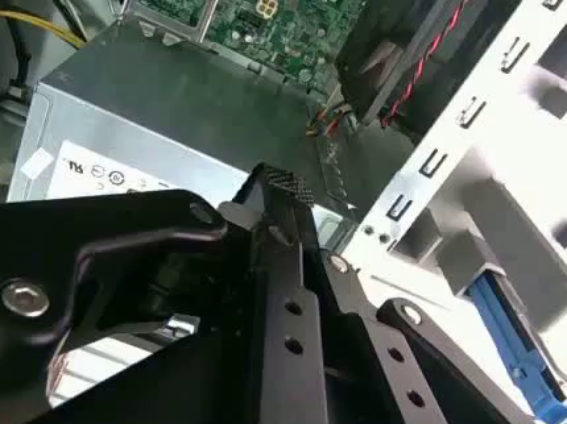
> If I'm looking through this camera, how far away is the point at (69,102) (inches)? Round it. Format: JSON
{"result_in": 8}
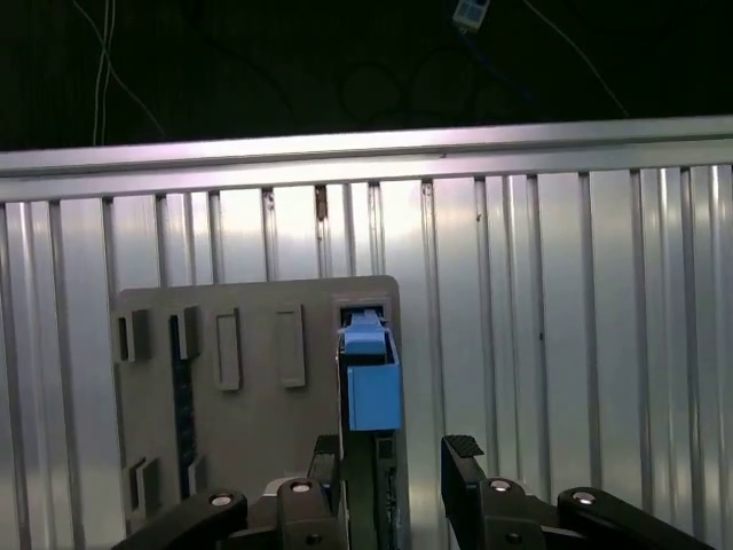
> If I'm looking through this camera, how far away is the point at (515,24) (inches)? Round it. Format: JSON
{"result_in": 46}
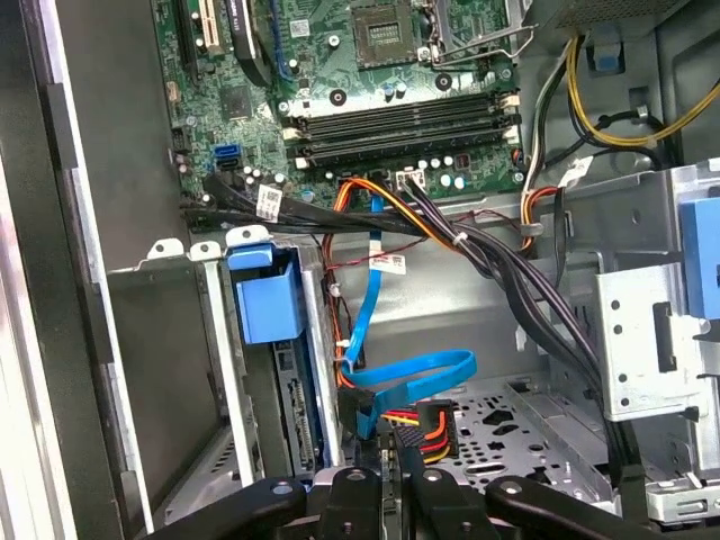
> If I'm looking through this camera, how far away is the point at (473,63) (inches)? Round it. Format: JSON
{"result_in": 12}
